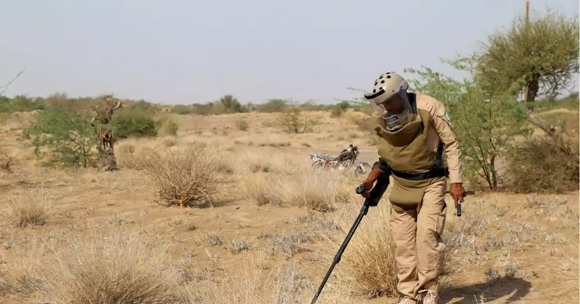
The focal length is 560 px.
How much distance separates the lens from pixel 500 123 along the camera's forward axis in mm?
9828

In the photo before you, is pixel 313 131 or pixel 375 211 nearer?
pixel 375 211

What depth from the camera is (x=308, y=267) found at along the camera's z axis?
18.8 feet

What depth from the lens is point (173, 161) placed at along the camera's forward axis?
910 cm

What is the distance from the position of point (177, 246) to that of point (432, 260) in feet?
11.7

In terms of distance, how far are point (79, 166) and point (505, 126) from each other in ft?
34.4

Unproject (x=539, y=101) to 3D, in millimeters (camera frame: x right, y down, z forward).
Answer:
(5285, -1070, 11891)

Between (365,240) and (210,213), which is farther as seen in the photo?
(210,213)

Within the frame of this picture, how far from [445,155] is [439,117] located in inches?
12.1

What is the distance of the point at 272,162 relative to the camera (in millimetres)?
15156

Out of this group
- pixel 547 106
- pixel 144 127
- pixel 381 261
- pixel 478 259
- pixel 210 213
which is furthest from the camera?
pixel 144 127

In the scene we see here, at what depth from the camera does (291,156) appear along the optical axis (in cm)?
1884

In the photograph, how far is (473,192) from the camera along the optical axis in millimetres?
4949

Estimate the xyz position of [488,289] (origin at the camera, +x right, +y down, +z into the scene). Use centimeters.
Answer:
(178, 123, 503)

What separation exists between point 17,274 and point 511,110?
8126 mm

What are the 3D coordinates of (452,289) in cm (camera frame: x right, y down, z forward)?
(146, 123, 502)

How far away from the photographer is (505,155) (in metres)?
10.1

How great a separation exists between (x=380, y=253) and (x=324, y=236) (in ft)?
2.20

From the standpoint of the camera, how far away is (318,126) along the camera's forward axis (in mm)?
41250

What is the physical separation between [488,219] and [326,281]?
410cm

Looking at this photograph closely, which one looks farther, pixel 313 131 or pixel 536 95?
pixel 313 131

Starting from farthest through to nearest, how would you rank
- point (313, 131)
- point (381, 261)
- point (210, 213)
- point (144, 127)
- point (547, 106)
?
point (313, 131)
point (144, 127)
point (547, 106)
point (210, 213)
point (381, 261)

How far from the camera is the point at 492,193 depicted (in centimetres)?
1023
